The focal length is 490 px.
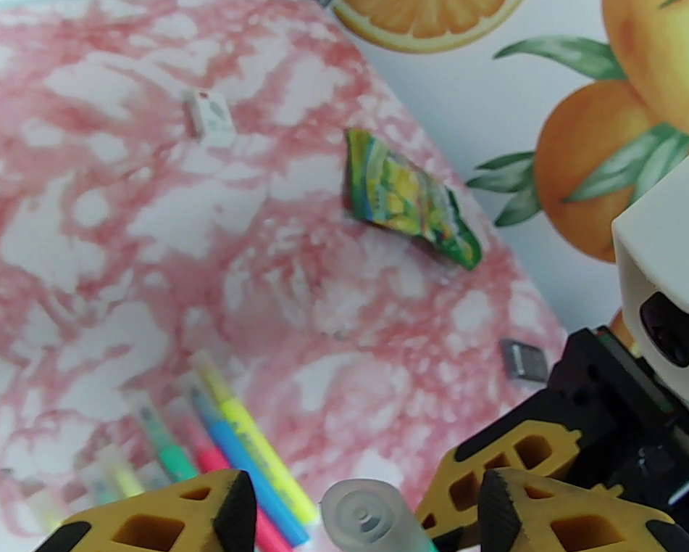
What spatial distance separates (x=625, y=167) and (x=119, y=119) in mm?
611

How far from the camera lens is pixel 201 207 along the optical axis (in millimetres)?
357

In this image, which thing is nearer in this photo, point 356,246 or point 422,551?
point 422,551

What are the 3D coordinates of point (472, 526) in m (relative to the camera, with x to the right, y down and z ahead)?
(0.037, 0.074, 0.127)

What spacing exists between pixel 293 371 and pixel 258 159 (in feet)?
0.621

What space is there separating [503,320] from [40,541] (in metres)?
0.512

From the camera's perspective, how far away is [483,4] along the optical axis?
0.592m

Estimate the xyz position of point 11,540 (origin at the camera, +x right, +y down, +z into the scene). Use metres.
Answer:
(-0.172, 0.138, 0.173)

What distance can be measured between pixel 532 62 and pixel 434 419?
1.602ft

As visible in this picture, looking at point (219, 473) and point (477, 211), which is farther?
point (477, 211)

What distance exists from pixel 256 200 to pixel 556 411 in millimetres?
310

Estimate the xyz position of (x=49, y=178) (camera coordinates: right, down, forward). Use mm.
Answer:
(-201, -63, 282)

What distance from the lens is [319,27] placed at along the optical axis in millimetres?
618

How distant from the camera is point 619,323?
0.668 m

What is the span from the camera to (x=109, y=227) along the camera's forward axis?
300 mm

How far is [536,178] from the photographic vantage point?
65.9 centimetres

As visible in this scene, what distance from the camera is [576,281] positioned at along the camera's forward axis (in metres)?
0.686

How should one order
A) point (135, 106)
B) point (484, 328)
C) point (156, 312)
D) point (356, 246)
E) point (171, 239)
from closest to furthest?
point (156, 312), point (171, 239), point (135, 106), point (356, 246), point (484, 328)

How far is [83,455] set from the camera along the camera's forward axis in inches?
8.91

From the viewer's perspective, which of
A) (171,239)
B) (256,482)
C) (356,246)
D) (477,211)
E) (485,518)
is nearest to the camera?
(485,518)

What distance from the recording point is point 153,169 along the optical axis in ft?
1.127

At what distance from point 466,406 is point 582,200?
1.224 ft
